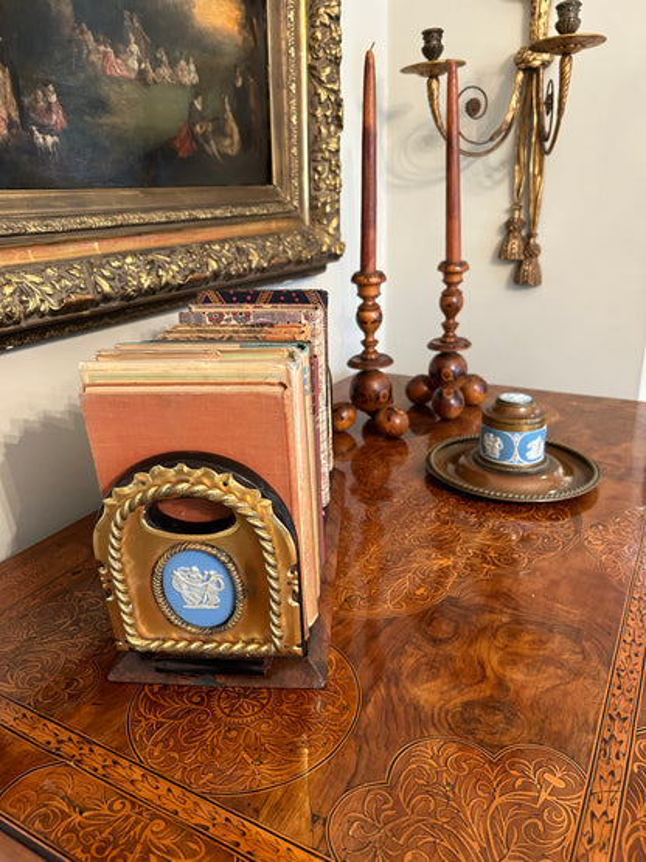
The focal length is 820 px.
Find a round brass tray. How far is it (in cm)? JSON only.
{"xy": [508, 480], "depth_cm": 74.8}
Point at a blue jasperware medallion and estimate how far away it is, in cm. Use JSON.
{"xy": [199, 587], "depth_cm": 52.2}
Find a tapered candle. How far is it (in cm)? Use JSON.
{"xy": [370, 168], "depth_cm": 86.0}
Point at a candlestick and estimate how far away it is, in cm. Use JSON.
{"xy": [368, 288], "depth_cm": 90.0}
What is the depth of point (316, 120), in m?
0.97
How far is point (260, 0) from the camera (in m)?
0.87
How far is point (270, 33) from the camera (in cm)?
89.3
